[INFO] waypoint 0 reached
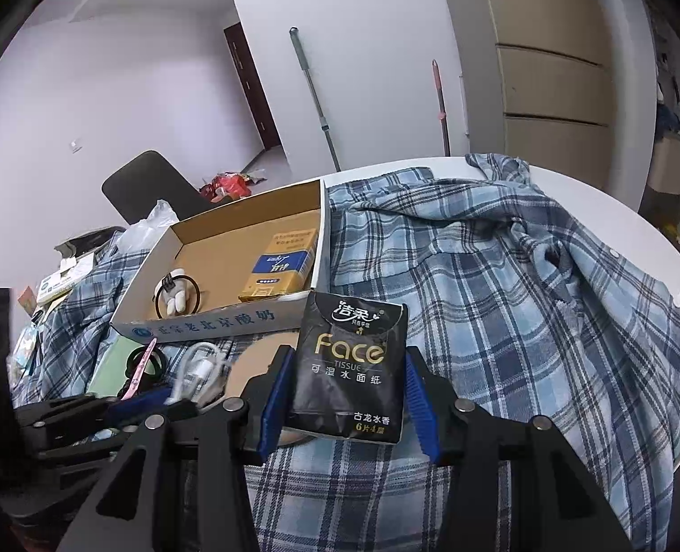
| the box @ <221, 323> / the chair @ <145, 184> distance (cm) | 94.5 |
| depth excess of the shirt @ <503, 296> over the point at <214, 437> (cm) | 11.9 |
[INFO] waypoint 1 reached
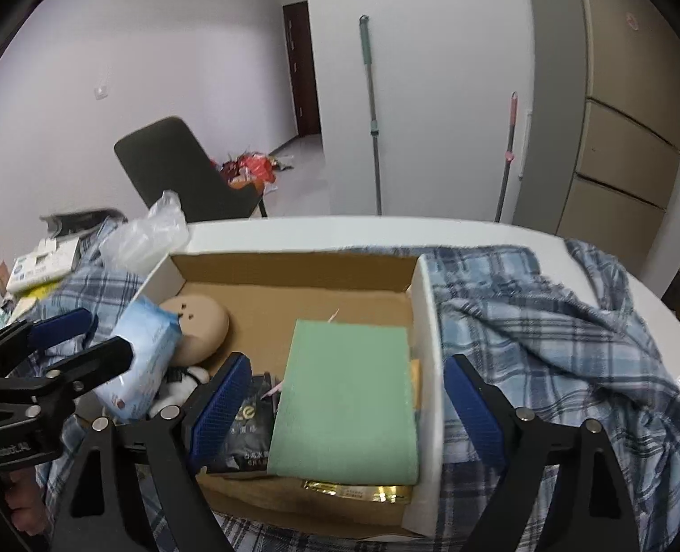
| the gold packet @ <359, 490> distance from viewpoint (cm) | 10.6 |
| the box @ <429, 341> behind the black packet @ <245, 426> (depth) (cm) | 2.1 |
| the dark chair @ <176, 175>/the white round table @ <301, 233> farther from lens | dark chair |
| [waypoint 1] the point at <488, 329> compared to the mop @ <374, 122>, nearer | point at <488, 329> |
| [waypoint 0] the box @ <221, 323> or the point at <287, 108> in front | box @ <221, 323> |
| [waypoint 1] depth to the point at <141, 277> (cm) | 23.7 |
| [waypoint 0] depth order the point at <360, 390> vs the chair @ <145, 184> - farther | chair @ <145, 184> |
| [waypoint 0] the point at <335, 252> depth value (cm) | 27.4 |
